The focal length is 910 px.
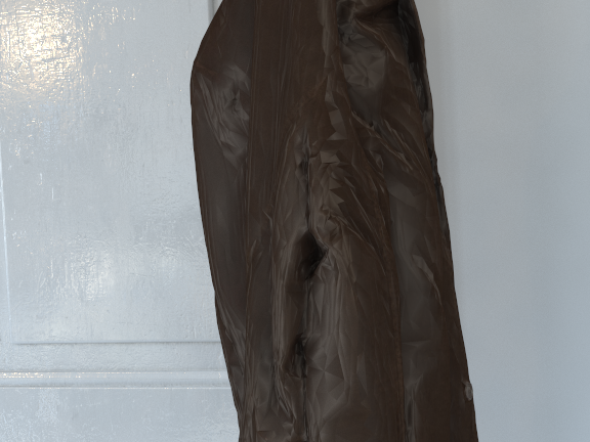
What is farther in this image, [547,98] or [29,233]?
[29,233]

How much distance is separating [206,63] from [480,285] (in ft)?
1.66

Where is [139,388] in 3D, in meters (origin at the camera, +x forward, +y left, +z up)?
(1.17, 0.20, -0.22)

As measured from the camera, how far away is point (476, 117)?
1136 millimetres

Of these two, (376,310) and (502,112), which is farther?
(502,112)

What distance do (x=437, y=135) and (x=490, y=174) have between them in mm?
82

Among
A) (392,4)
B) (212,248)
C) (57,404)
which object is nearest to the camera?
(392,4)

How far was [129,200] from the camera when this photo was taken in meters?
1.17

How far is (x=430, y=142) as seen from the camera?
0.78m

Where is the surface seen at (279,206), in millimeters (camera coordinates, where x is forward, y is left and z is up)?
(674, 12, 11)

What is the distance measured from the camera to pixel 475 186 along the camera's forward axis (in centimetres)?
114

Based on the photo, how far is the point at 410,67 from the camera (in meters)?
0.78

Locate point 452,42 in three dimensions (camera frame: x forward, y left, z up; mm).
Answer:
(1140, -198, 225)

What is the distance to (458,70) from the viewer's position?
3.74 feet

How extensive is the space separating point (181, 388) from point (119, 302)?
0.14 m

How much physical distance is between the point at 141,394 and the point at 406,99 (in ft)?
1.97

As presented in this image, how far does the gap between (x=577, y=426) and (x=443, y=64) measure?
0.48 metres

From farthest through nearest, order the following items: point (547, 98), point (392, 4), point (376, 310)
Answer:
1. point (547, 98)
2. point (392, 4)
3. point (376, 310)

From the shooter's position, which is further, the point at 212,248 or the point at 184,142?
the point at 184,142

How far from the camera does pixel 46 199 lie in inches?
47.1

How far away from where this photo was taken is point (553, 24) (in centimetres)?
111

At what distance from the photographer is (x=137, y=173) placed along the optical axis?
1.16 meters

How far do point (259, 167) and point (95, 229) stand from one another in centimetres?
51
